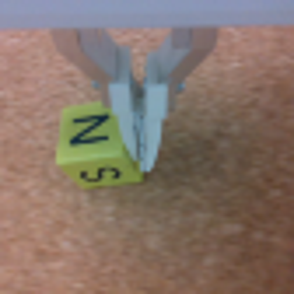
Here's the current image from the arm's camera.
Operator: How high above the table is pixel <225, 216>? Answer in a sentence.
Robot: Pixel <225, 216> is 0 mm above the table.
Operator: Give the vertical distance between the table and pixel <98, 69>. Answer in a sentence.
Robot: Pixel <98, 69> is 41 mm above the table.
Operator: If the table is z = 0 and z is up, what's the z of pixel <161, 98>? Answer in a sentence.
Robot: Pixel <161, 98> is 17 mm above the table.
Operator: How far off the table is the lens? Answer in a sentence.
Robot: The camera is 180 mm above the table.
